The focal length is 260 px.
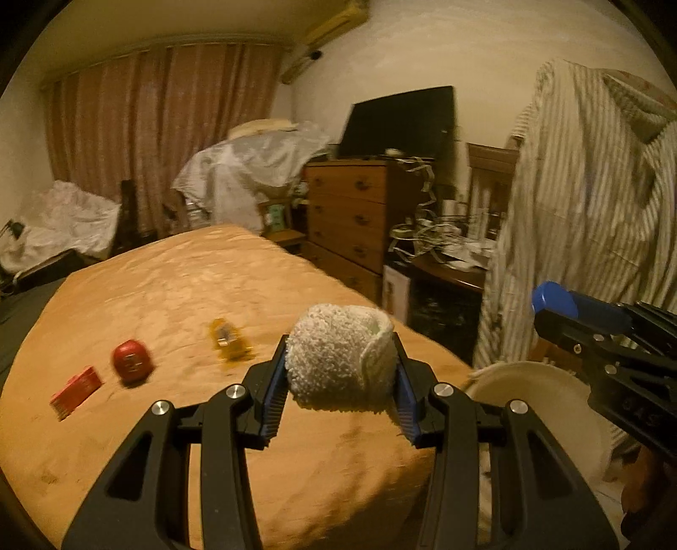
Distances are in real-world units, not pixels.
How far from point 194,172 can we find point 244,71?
135.1 centimetres

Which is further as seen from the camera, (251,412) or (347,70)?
(347,70)

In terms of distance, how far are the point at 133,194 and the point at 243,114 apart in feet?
4.61

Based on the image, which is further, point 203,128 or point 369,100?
point 203,128

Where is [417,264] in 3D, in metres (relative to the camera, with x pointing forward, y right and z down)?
(1.056, 0.322, -0.062)

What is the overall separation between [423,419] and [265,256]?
82.4 cm

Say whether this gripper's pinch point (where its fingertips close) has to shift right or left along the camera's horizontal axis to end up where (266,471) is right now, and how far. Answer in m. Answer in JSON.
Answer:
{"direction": "left", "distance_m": 0.086}

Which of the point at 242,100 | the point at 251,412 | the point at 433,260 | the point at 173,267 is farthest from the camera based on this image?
the point at 242,100

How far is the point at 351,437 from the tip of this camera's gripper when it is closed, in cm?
21.4

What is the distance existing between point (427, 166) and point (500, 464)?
1.30m

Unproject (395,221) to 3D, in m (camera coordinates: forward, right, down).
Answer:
(1.262, 0.273, -0.291)

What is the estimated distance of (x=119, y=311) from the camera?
52.9cm

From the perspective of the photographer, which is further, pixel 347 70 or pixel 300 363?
pixel 347 70

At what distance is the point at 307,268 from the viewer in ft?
2.42

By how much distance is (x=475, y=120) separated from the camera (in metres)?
1.07

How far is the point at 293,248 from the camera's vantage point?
2.05 meters

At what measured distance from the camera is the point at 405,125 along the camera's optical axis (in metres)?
1.31

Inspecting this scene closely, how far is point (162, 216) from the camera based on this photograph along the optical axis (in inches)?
79.61

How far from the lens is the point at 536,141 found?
1.837 ft

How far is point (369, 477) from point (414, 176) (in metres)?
1.26

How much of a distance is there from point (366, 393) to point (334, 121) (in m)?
2.37

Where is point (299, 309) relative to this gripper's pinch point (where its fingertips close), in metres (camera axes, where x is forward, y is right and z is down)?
(0.408, -0.087, 0.028)

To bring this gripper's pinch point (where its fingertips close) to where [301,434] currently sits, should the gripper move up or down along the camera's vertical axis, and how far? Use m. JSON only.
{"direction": "down", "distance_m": 0.156}

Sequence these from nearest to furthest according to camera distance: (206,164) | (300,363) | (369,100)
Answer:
(300,363) < (369,100) < (206,164)

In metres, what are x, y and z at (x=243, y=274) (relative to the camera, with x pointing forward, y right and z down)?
(0.718, -0.285, -0.014)

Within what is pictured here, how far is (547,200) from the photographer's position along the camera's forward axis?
0.56 meters

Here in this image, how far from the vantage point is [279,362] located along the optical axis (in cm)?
9.9
